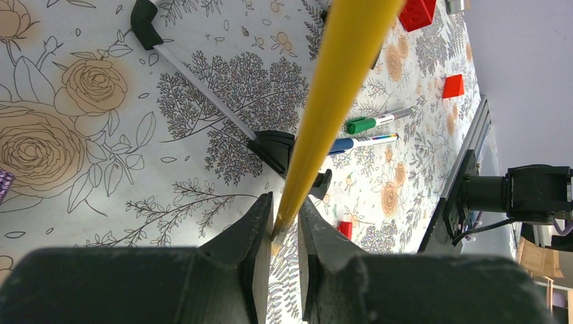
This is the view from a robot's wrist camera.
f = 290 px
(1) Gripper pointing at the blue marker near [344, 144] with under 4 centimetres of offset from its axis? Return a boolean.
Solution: False
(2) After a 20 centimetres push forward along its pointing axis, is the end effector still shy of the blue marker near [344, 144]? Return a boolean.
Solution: False
